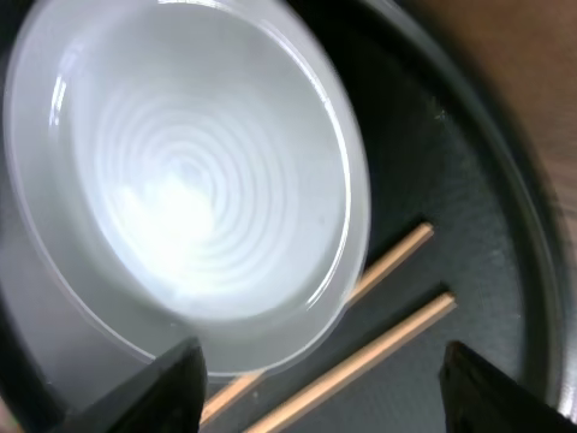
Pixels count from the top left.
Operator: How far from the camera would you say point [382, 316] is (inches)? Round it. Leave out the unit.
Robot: 7
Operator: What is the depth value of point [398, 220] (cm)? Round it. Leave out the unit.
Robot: 16
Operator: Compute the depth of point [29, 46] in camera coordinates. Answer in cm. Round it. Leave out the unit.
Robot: 19
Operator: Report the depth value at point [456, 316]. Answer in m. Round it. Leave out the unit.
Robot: 0.16
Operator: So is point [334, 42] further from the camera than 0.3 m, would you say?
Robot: No
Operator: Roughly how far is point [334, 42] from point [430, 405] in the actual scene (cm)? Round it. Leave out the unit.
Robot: 17
